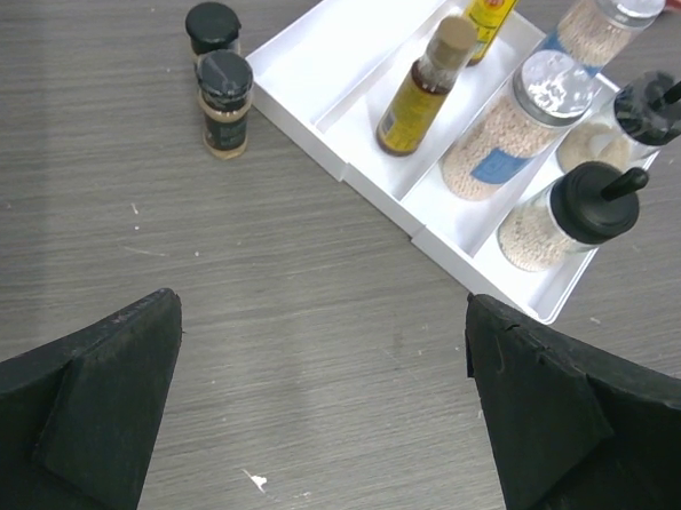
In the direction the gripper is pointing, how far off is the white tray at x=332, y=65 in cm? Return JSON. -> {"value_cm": 37.8}
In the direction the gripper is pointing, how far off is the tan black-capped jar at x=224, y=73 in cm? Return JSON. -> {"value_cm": 24.4}
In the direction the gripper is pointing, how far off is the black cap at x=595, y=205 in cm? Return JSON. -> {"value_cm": 17.5}
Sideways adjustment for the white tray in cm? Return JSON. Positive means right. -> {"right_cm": 0.5}
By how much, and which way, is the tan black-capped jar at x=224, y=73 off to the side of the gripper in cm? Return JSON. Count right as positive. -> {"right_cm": -7.4}
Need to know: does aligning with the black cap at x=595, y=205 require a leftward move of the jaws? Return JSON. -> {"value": false}
